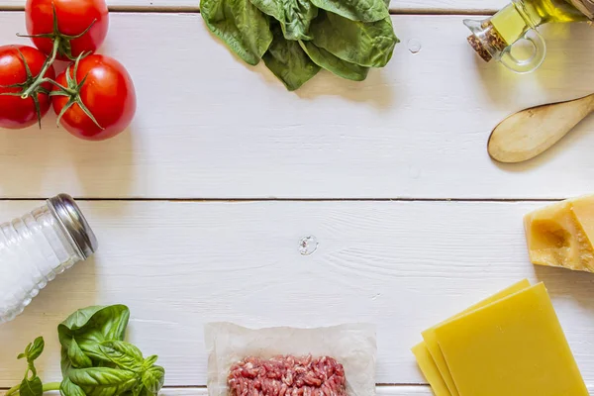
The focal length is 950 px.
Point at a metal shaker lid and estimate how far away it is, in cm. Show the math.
Position in the image: (74, 224)
Edges: (56, 195), (92, 253)
Size in pixels = √((92 − 56)² + (253 − 195)²) = 68 px
True size ≈ 4.7 cm
Distance = focal length × true size / size in pixels = 950 × 4.7 / 68 = 65.7 cm
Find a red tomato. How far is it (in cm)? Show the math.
Position in the image: (98, 99)
Edges: (87, 139), (110, 57)
Size in pixels = √((110 − 87)² + (139 − 57)²) = 85 px
True size ≈ 5.7 cm
Distance = focal length × true size / size in pixels = 950 × 5.7 / 85 = 63.7 cm
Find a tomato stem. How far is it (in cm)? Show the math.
Position in the image: (44, 70)
Edges: (26, 98), (59, 39)
Size in pixels = √((59 − 26)² + (98 − 39)²) = 68 px
True size ≈ 4.5 cm
Distance = focal length × true size / size in pixels = 950 × 4.5 / 68 = 62.9 cm
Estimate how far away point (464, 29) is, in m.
0.71
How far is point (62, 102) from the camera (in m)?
0.65
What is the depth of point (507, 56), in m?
0.70
